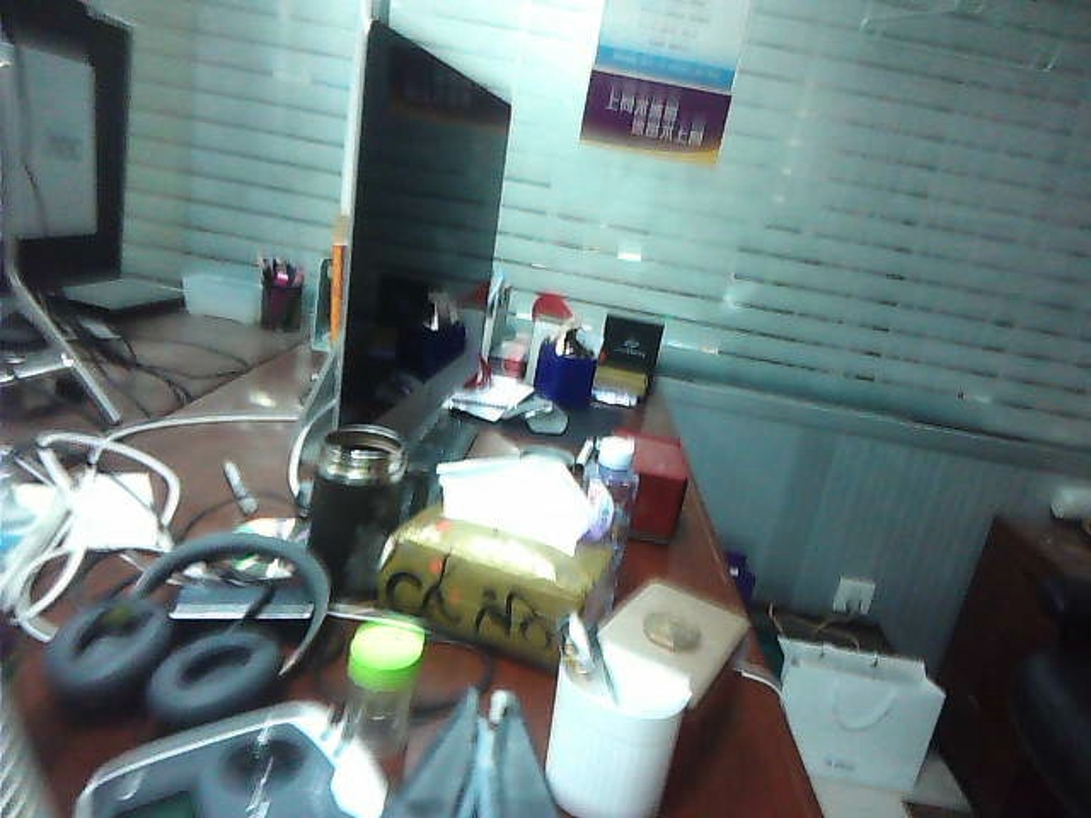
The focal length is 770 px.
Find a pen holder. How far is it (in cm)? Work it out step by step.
Position in the image: (282, 302)
Endpoints: (280, 329), (282, 287)
Size in the image = sqrt((282 - 280)^2 + (329 - 287)^2) = 42 px
Real size: about 9.1 cm
Distance from the camera = focal length * real size / size in the image = 770 * 9.1 / 42 = 166.8 cm
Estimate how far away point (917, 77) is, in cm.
163.0
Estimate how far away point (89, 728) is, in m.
0.53
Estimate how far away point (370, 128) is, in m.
0.69
